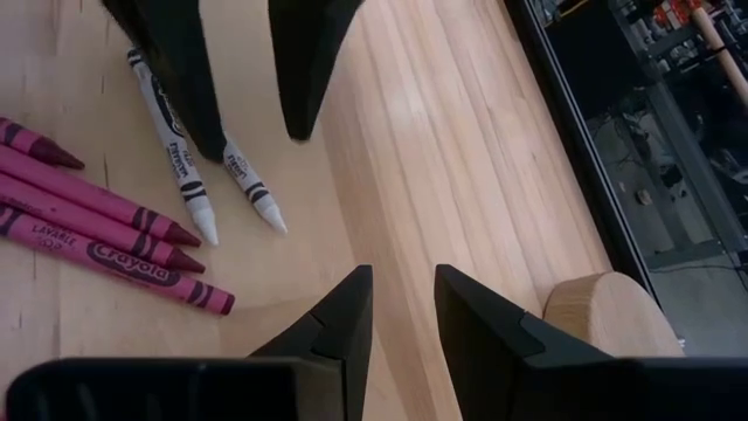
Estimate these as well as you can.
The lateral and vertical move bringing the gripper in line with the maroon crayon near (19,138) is 4.8in to the left and 1.4in up.
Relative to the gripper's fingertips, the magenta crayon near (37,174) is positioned 4.6in to the left, 1.0in up and 0.8in forward.
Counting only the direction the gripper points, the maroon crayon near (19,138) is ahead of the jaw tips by 1.0in.
